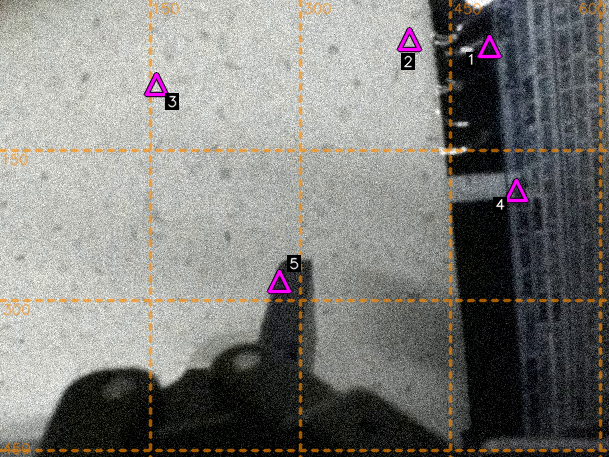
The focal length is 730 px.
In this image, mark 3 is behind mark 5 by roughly 3.4 centimeters.
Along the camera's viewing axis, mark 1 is 15.3 centimeters out.
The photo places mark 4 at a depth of 16.1 centimeters.
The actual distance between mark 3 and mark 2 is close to 6.4 centimeters.
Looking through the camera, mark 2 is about 17.3 centimeters away.
